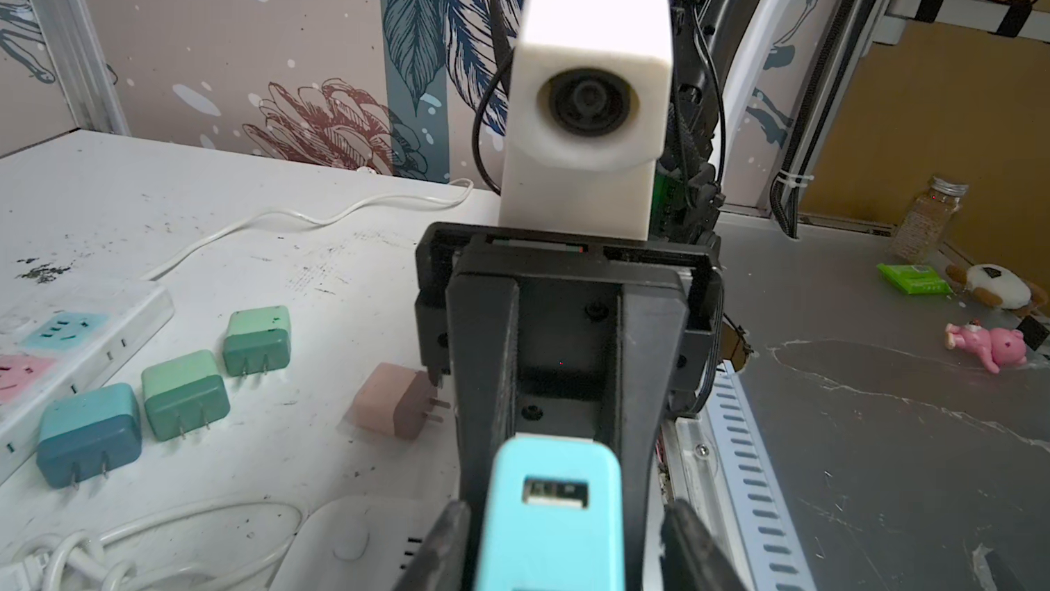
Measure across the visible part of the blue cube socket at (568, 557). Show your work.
Physical span ≈ 2.5 cm
Edge pixels: (479, 557), (623, 557)
Apparent span = 623 - 479 = 144 px
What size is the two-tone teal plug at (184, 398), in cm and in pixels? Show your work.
Physical span ≈ 4.9 cm
Edge pixels: (172, 359), (195, 430)
Apparent span = sqrt((195 - 172)^2 + (430 - 359)^2) = 75 px
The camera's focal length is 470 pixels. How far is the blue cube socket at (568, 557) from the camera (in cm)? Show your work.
Distance = focal length * physical span / apparent span = 470 * 2.5 / 144 = 8.2 cm
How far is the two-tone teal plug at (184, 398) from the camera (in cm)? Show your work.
Distance = focal length * physical span / apparent span = 470 * 4.9 / 75 = 30.7 cm
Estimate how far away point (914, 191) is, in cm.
74.8
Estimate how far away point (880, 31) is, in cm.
59.6
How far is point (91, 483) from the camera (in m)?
0.28
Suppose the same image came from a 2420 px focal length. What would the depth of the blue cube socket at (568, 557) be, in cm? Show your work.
Distance = focal length * physical span / apparent span = 2420 * 2.5 / 144 = 42.0 cm
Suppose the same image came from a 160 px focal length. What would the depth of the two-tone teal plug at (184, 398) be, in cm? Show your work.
Distance = focal length * physical span / apparent span = 160 * 4.9 / 75 = 10.5 cm
